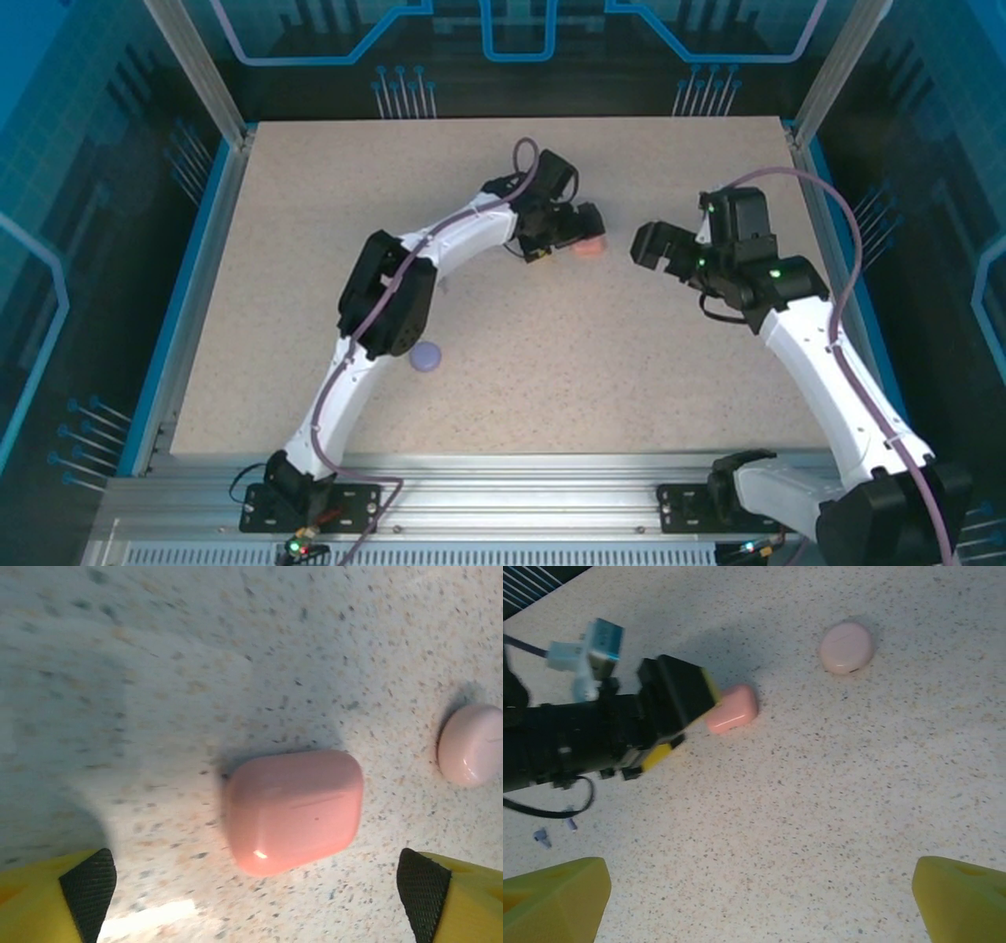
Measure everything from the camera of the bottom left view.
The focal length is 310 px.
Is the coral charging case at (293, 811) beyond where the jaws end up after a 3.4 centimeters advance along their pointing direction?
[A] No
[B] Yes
A
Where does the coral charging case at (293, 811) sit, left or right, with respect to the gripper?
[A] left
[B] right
B
